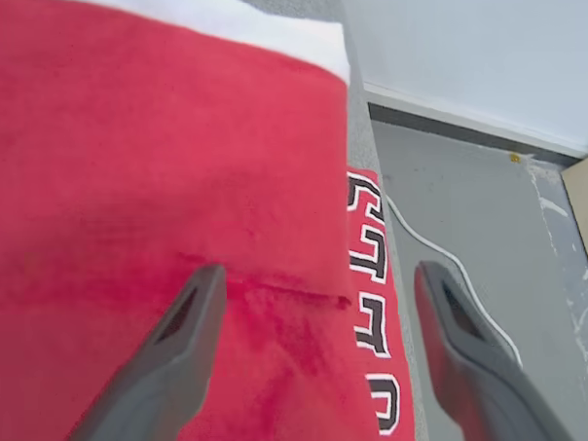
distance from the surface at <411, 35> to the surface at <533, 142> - 343 millimetres
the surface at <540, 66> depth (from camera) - 638 millimetres
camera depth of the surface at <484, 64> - 637 millimetres
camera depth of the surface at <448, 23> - 581 millimetres
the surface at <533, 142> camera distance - 794 millimetres
